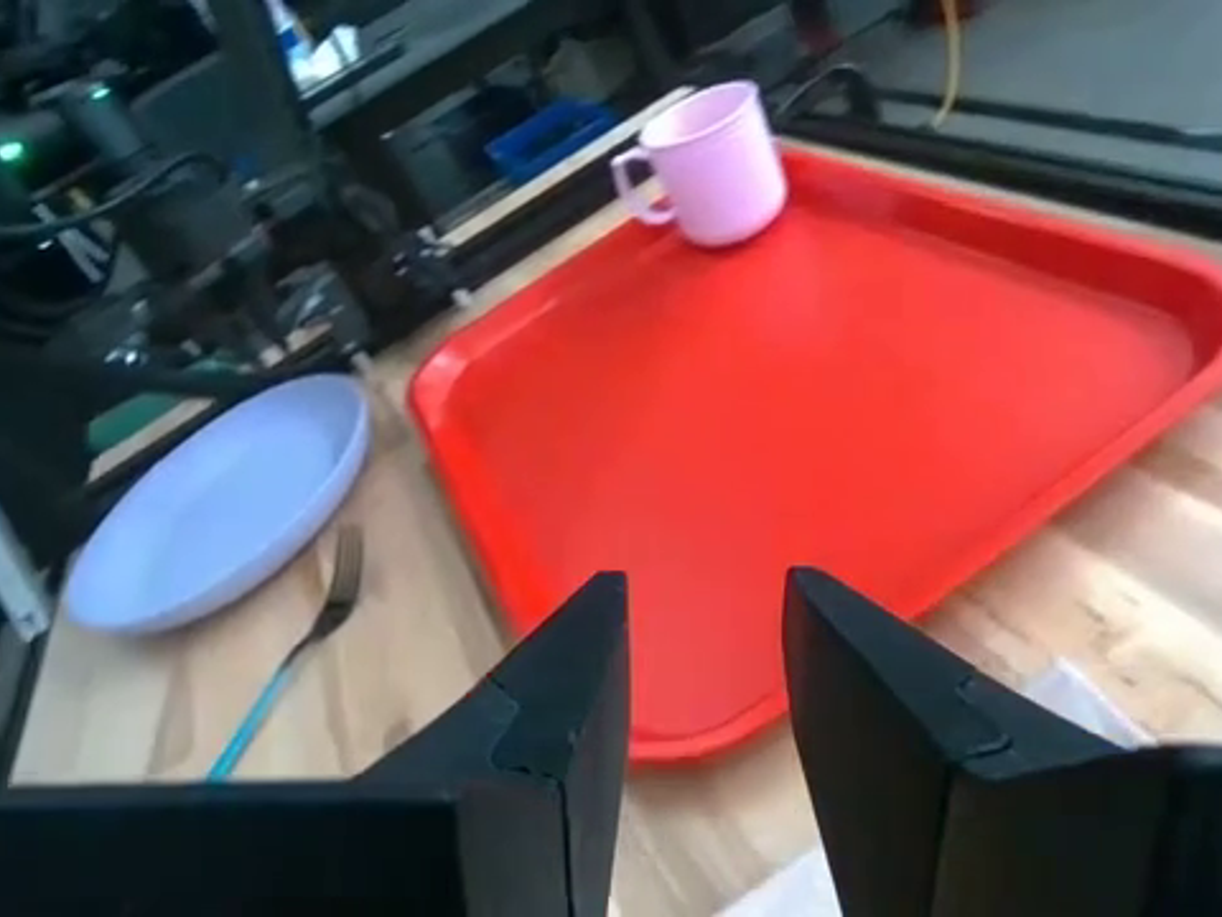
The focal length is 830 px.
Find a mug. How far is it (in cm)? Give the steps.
Position in the image: (706, 149)
Edges: (676, 104), (723, 245)
Size in pixels = √((723 - 676)² + (245 - 104)²) = 149 px
Actual size ≈ 11.0 cm
Depth = focal length · actual size / size in pixels = 830 · 11.0 / 149 = 61.3 cm
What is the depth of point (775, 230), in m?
0.611
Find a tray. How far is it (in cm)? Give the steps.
Position in the image: (838, 396)
Edges: (503, 609), (1041, 215)
Size in pixels = √((1041 - 503)² + (609 - 215)²) = 667 px
Actual size ≈ 35.9 cm
Depth = focal length · actual size / size in pixels = 830 · 35.9 / 667 = 44.7 cm
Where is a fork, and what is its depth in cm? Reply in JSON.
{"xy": [350, 548], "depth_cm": 53.2}
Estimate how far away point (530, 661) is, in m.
0.078
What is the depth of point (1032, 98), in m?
2.637
